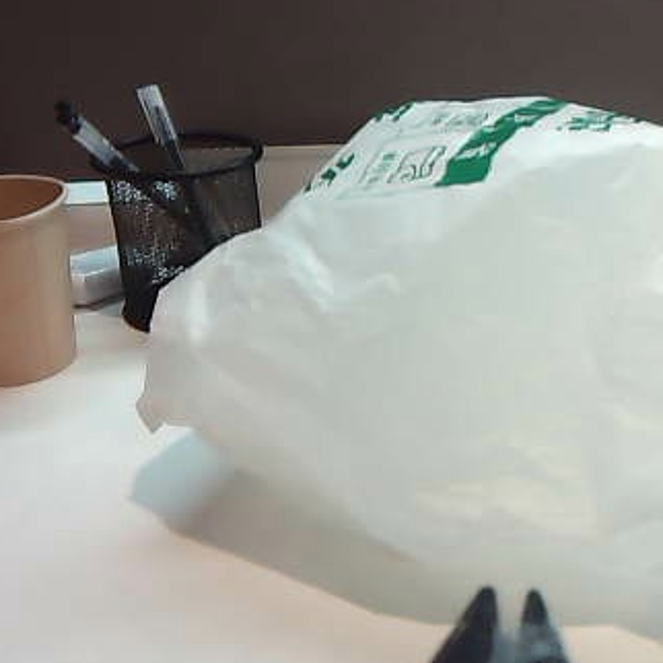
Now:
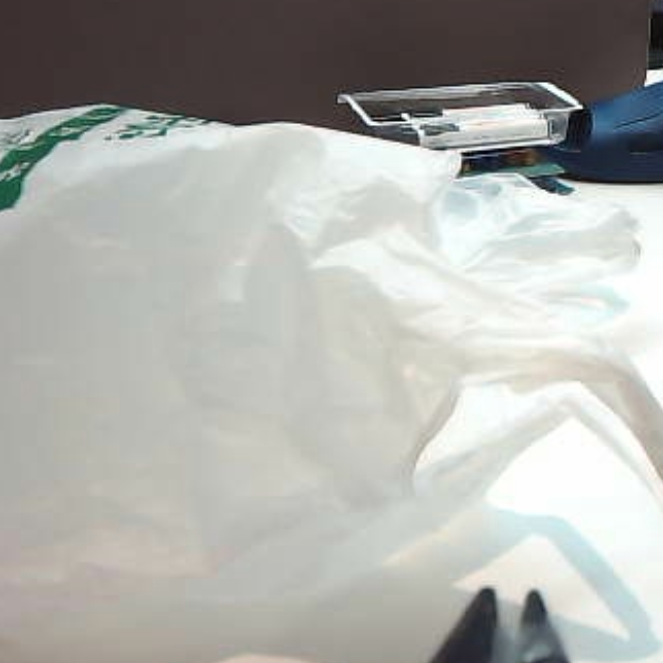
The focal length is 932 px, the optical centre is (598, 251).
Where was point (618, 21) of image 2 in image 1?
out of view
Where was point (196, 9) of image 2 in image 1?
[604, 16]
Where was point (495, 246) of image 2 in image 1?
out of view
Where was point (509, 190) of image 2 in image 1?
out of view
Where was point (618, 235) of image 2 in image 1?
out of view
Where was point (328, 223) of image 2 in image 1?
out of view
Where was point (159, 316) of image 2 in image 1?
[589, 295]
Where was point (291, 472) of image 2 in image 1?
out of view
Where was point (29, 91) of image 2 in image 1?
[459, 80]
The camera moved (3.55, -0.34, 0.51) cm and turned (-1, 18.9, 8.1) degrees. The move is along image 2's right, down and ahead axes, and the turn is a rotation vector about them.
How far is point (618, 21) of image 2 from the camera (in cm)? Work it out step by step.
Match in image 1: out of view, so can't triangulate
Estimated depth ≈ 95.8 cm
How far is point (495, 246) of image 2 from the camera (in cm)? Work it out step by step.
Match in image 1: out of view, so can't triangulate
Estimated depth ≈ 49.6 cm
